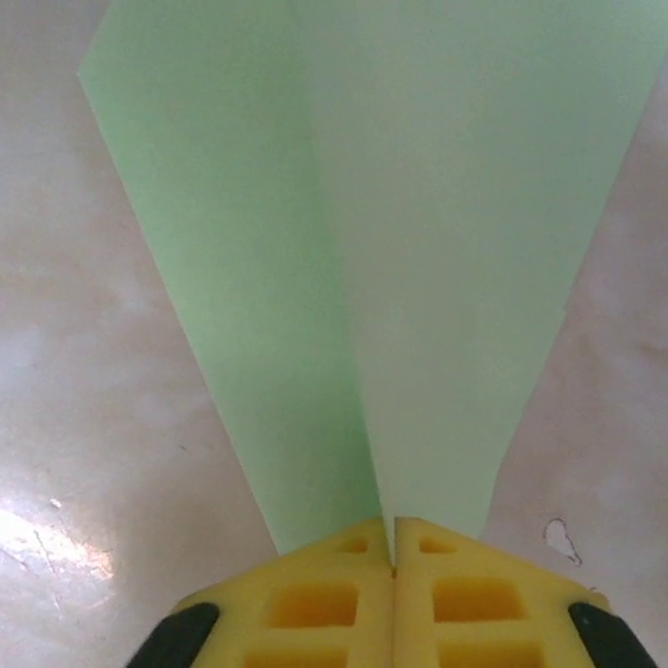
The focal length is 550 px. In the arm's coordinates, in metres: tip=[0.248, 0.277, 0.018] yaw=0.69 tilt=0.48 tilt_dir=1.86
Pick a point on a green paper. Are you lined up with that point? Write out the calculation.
Green paper: at (195, 86)
Going straight down, the gripper lands at: (379, 523)
Gap right in the picture ≈ -0.033 m
Gap up in the picture ≈ 0.080 m
Picture right, in the arm's axes = (cos(yaw), sin(yaw)) = (cos(0.69), sin(0.69)) = (0.771, 0.637)
Picture up, in the arm's axes = (-sin(yaw), cos(yaw)) = (-0.637, 0.771)
Move = gap right × picture right + gap up × picture up = -0.033 × (0.771, 0.637) + 0.080 × (-0.637, 0.771) = (-0.076, 0.041) m
New position = tip + move = (0.248, 0.277) + (-0.076, 0.041) = (0.172, 0.318) m
Length of the move = √((-0.076)² + 0.041²) = 0.086 m
Lined up (within 0.02 m)? 0.086 ≥ 0.02, so no
